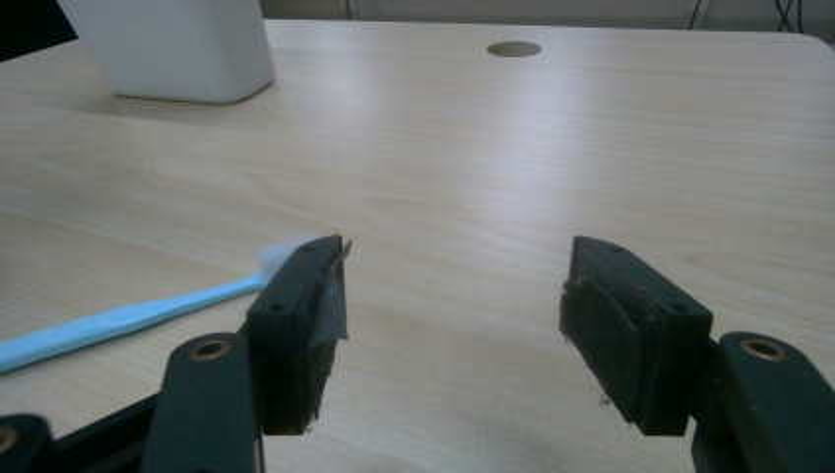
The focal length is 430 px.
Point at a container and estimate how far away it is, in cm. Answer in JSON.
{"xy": [168, 44], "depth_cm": 30.6}
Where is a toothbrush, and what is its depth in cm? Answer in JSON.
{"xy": [127, 318], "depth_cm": 16.5}
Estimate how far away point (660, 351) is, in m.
0.07
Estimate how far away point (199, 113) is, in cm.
32.7
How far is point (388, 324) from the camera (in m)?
0.16
